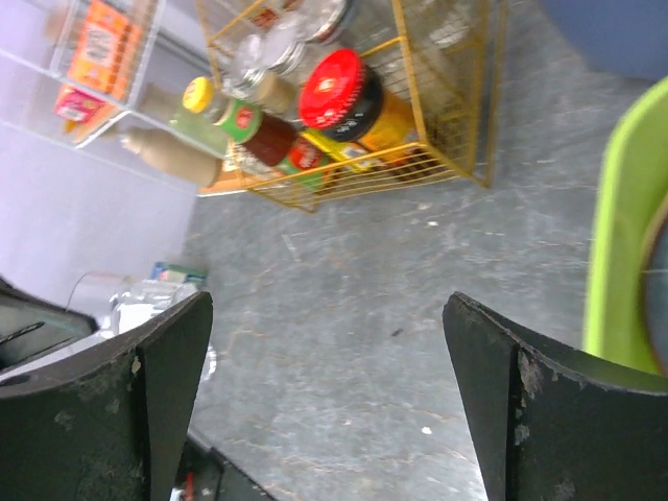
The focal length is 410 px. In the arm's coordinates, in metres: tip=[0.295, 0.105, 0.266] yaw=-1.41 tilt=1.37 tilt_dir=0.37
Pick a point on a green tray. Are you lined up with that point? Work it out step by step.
Green tray: pixel (634, 176)
Where the gripper would land if lowered vertically: (556, 361)
Gap right in the image ≈ 0.088 m
Gap up in the image ≈ 0.099 m
Image right, in the arm's axes = (cos(yaw), sin(yaw)) = (cos(-1.41), sin(-1.41)) = (0.160, -0.987)
Image up, in the arm's axes = (-sin(yaw), cos(yaw)) = (0.987, 0.160)
Move = gap right · image right + gap up · image up = 0.088 · (0.160, -0.987) + 0.099 · (0.987, 0.160) = (0.112, -0.071) m
Target = tip + move = (0.295, 0.105) + (0.112, -0.071) = (0.407, 0.034) m
Distance to move = √(0.112² + (-0.071)²) = 0.133 m
Lined up (within 0.02 m)? 0.133 ≥ 0.02, so no
